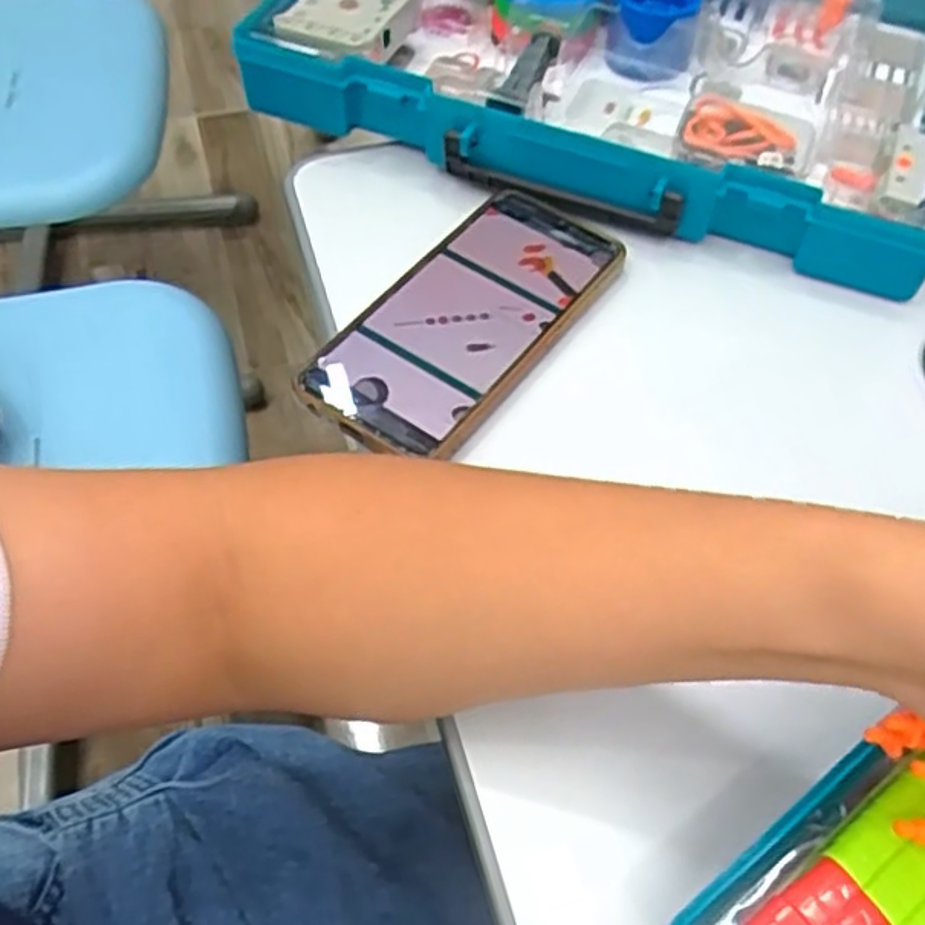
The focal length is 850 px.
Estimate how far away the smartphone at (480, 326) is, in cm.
38.0
